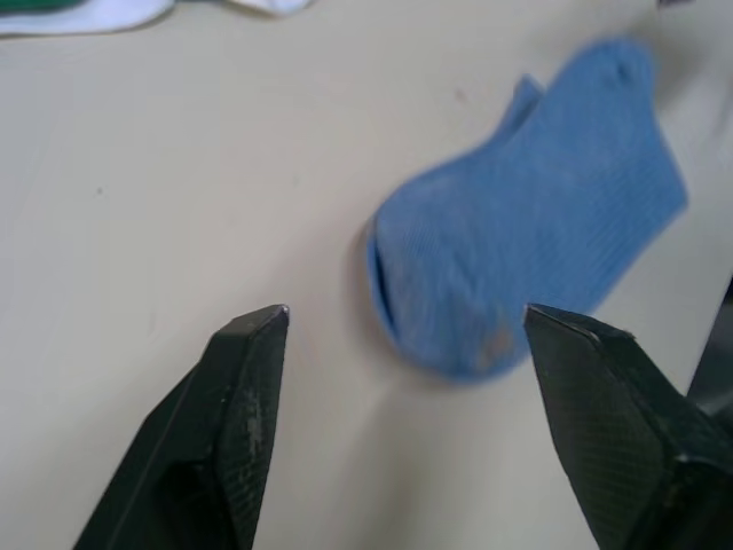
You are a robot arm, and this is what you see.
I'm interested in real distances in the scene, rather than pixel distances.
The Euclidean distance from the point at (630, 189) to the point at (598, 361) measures 0.20 m.
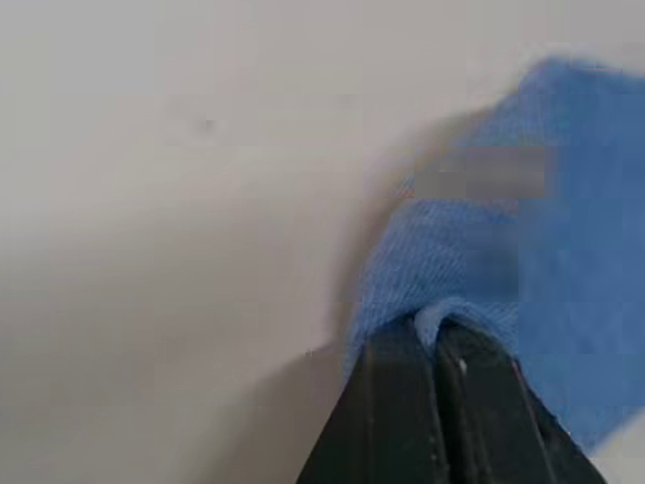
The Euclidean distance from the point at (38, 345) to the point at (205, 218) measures 0.03 m.
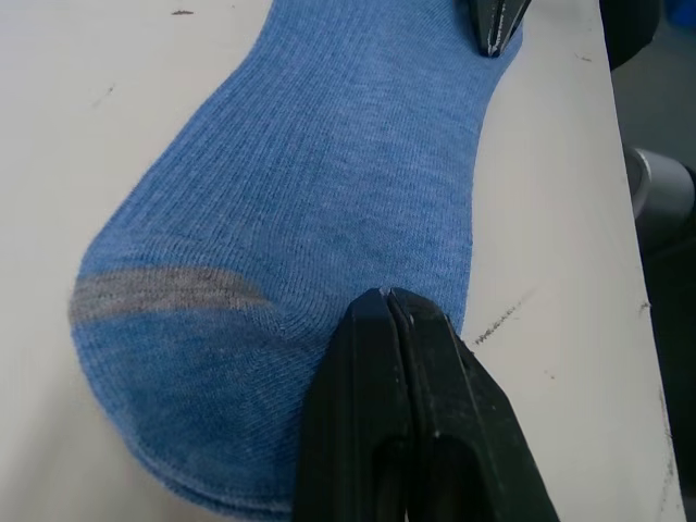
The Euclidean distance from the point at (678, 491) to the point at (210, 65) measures 0.17 m.
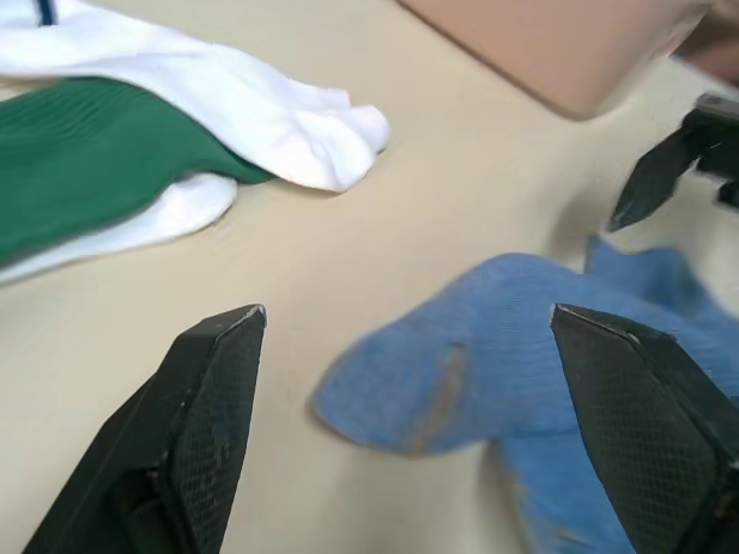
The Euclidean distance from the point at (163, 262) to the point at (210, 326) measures 0.10 m.
